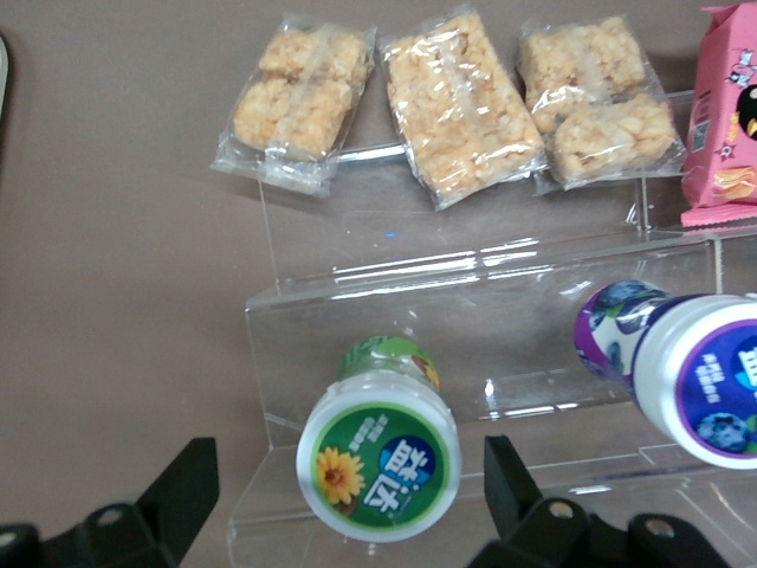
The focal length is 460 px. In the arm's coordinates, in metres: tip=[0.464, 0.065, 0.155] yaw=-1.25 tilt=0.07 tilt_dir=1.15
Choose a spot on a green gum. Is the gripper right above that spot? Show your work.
Green gum: at (379, 454)
Where the gripper would land: (355, 441)
Offset right in the picture: about 0.008 m
Offset up in the picture: about -0.002 m
Picture right, in the arm's axes = (cos(yaw), sin(yaw)) = (cos(-1.25), sin(-1.25)) = (0.315, -0.949)
Picture up, in the arm's axes = (-sin(yaw), cos(yaw)) = (0.949, 0.315)
Move = offset right * picture right + offset up * picture up = 0.008 * (0.315, -0.949) + (-0.002) * (0.949, 0.315) = (0.001, -0.008) m
Target = tip + move = (0.464, 0.065) + (0.001, -0.008) = (0.465, 0.057) m
Length of the move = sqrt(0.001^2 + (-0.008)^2) = 0.008 m
Lined up (within 0.02 m)? 0.008 < 0.02, so yes
